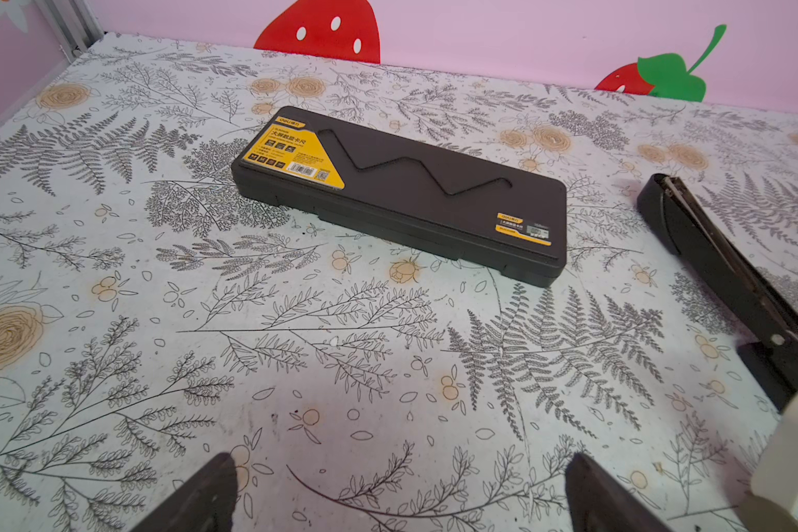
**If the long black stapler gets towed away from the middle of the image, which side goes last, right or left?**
Left

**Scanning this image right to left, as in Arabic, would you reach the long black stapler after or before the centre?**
Before

